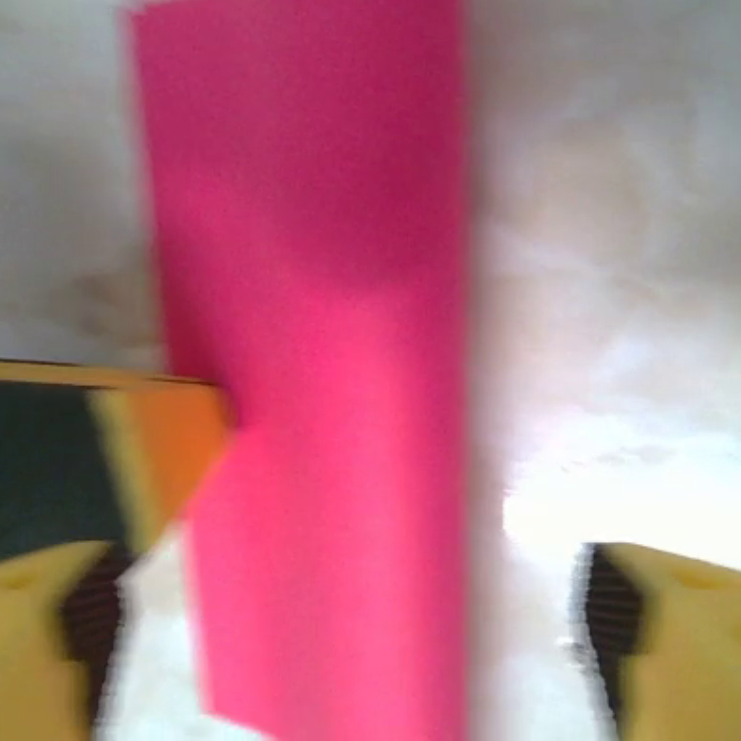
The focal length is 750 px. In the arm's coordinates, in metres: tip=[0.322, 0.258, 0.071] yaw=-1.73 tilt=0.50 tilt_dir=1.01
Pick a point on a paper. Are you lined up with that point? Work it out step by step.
Paper: pixel (324, 326)
Spot straight below the gripper: (499, 396)
Error right in the picture ≈ -0.038 m
Error up in the picture ≈ 0.010 m
Picture right, in the arm's axes = (cos(yaw), sin(yaw)) = (cos(-1.73), sin(-1.73)) = (-0.159, -0.987)
Picture up, in the arm's axes = (-sin(yaw), cos(yaw)) = (0.987, -0.159)
Move = error right * picture right + error up * picture up = -0.038 * (-0.159, -0.987) + 0.010 * (0.987, -0.159) = (0.016, 0.036) m
Goal = tip + move = (0.322, 0.258) + (0.016, 0.036) = (0.338, 0.294) m
Length of the move = sqrt(0.016^2 + 0.036^2) = 0.039 m
Lined up (within 0.02 m)? 0.039 >= 0.02, so no
